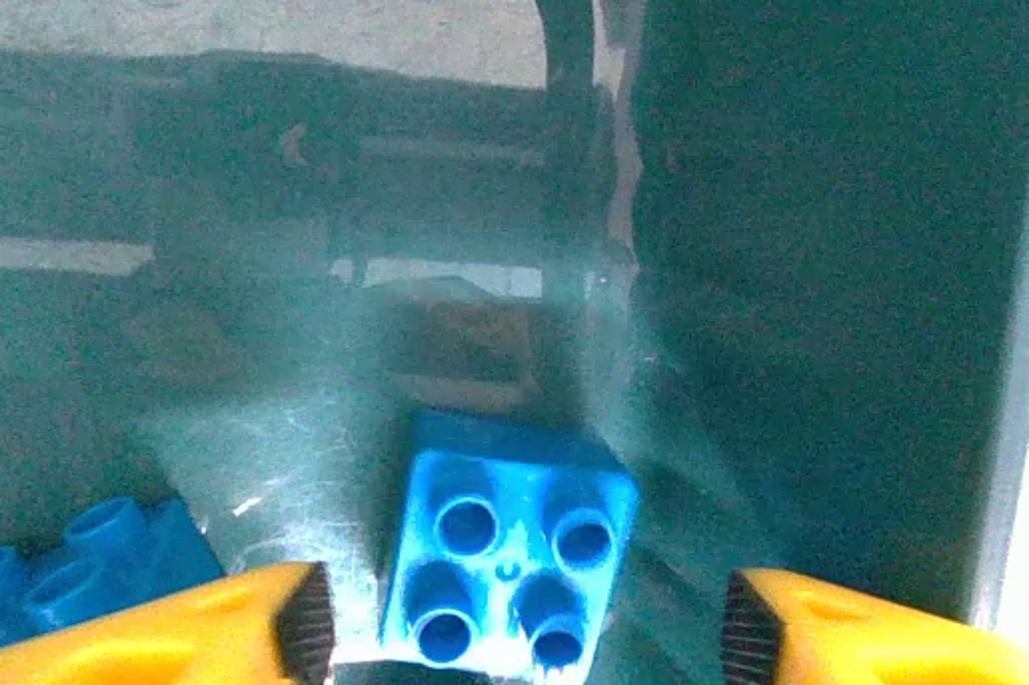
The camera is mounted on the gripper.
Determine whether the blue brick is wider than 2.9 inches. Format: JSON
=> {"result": false}
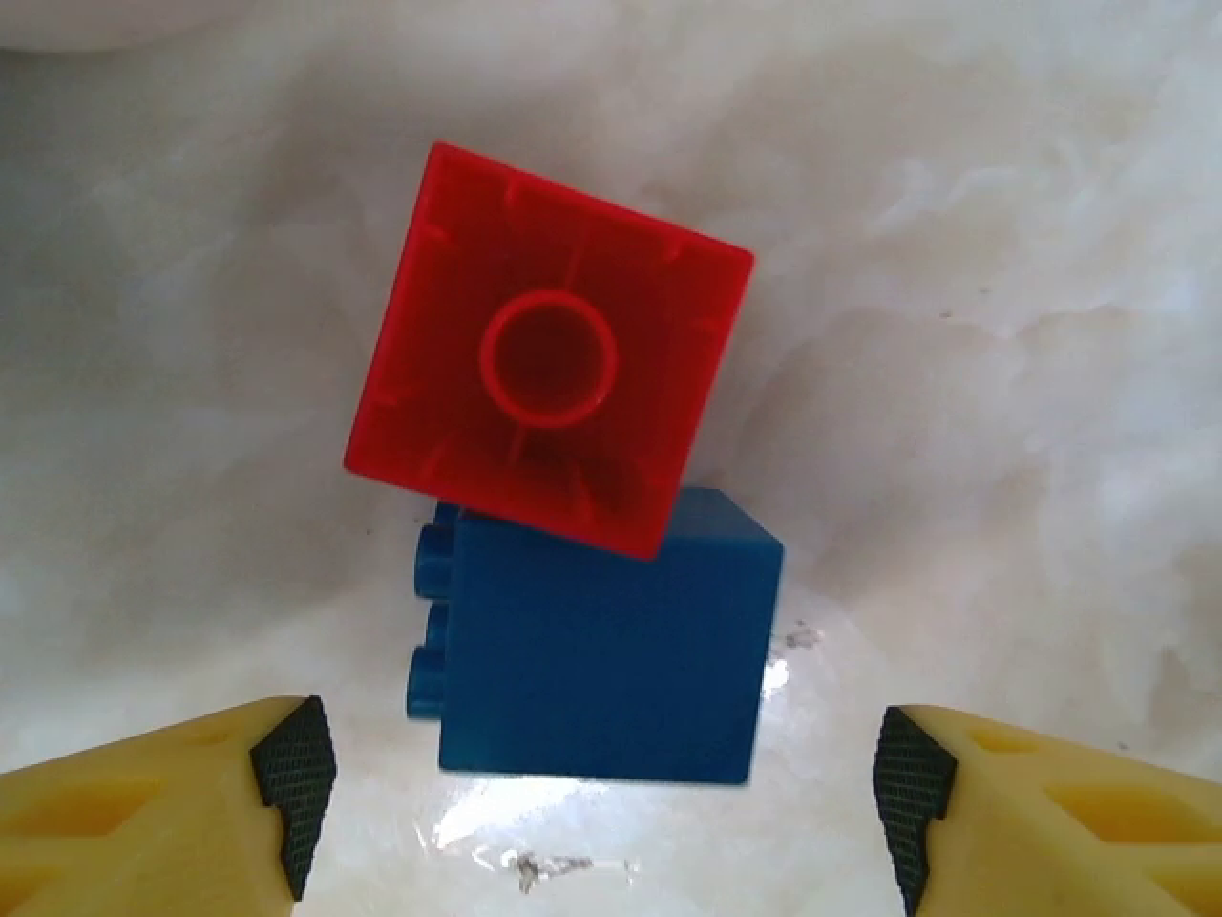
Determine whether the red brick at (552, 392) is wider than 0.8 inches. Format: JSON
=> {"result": true}
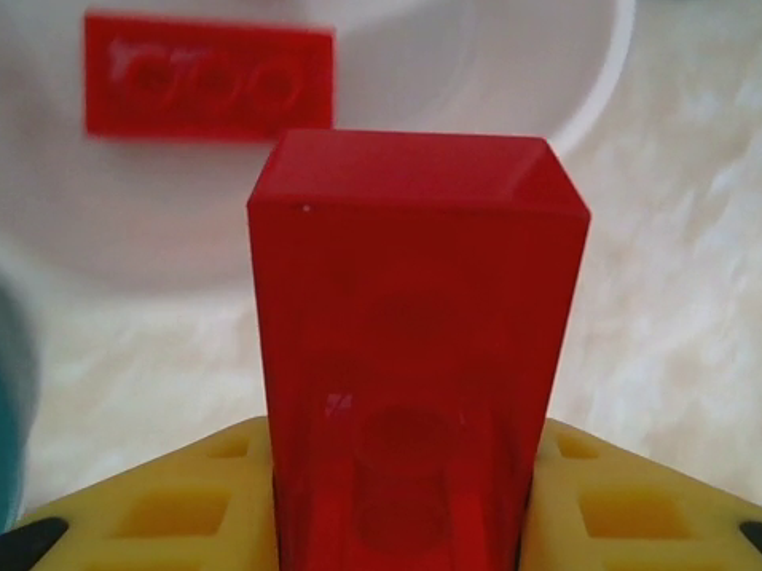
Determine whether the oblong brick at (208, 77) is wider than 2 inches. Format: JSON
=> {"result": false}
